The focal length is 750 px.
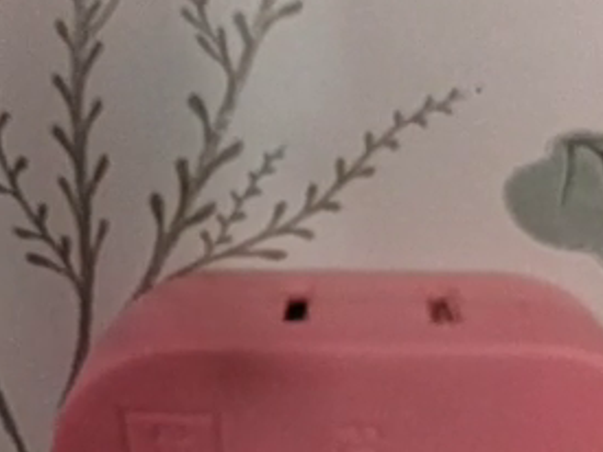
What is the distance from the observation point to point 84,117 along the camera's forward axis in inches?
2.71

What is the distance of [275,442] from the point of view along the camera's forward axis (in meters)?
0.060

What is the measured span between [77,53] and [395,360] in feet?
0.131

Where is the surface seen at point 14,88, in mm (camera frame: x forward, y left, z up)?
(68, 28, 13)

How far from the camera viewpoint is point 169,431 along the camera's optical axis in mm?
60

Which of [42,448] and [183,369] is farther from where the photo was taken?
[42,448]

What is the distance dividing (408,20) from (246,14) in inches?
0.56

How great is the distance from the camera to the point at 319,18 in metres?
0.065

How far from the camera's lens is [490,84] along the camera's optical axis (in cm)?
6.6

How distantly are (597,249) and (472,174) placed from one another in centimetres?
1.5

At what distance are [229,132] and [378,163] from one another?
1.4 cm

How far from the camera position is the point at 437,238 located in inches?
2.77

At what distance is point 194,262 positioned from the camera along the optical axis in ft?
0.238

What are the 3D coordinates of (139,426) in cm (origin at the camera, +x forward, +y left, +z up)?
(6.1, 1.4, -1.7)

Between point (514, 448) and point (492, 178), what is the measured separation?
0.025 meters

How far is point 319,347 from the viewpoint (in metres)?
0.058

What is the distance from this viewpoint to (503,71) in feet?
0.213

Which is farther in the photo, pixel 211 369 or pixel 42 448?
pixel 42 448

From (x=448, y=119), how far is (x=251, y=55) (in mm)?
19

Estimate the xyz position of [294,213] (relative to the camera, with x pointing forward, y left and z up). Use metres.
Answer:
(0.070, 0.001, 0.001)
